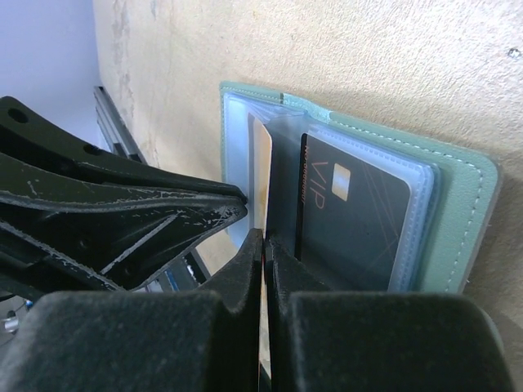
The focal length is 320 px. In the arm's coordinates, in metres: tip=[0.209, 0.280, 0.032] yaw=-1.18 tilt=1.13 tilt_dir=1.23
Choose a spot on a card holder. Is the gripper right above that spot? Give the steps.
Card holder: at (467, 184)
Going straight down, the gripper lands at: (301, 226)
Error right in the picture ≈ 0.079 m
Error up in the picture ≈ 0.034 m
Picture right, in the arm's axes = (cos(yaw), sin(yaw)) = (cos(-1.18), sin(-1.18)) = (0.381, -0.925)
Picture up, in the arm's axes = (-sin(yaw), cos(yaw)) = (0.925, 0.381)
Move = error right × picture right + error up × picture up = 0.079 × (0.381, -0.925) + 0.034 × (0.925, 0.381) = (0.062, -0.060) m
Goal = tip + move = (0.209, 0.280) + (0.062, -0.060) = (0.271, 0.220) m
Length of the move = √(0.062² + (-0.060)²) = 0.086 m
Lined up (within 0.02 m)? 0.086 ≥ 0.02, so no
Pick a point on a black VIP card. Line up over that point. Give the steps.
Black VIP card: at (353, 203)
Going straight down, the gripper lands at: (301, 226)
Error right in the picture ≈ 0.044 m
Error up in the picture ≈ 0.022 m
Picture right, in the arm's axes = (cos(yaw), sin(yaw)) = (cos(-1.18), sin(-1.18)) = (0.381, -0.925)
Picture up, in the arm's axes = (-sin(yaw), cos(yaw)) = (0.925, 0.381)
Move = error right × picture right + error up × picture up = 0.044 × (0.381, -0.925) + 0.022 × (0.925, 0.381) = (0.037, -0.032) m
Goal = tip + move = (0.209, 0.280) + (0.037, -0.032) = (0.246, 0.248) m
Length of the move = √(0.037² + (-0.032)²) = 0.049 m
Lined up before moving (within 0.02 m)? 0.049 ≥ 0.02, so no
